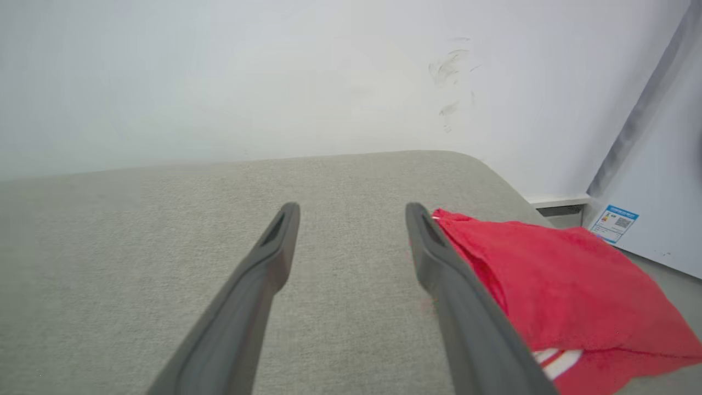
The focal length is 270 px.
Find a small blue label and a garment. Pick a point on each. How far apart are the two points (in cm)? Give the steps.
Small blue label: pixel (614, 222), depth ≈ 73.3 cm
Garment: pixel (548, 268), depth ≈ 22.9 cm
Offset across the image ≈ 58.0 cm
Depth offset = 73.3 - 22.9 = 50.4 cm
Total distance = √(offset across the image² + depth offset²) = √(58.0² + 50.4²) = 76.8 cm
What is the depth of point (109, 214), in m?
0.328
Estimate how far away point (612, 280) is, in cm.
22.1
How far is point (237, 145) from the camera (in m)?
0.610
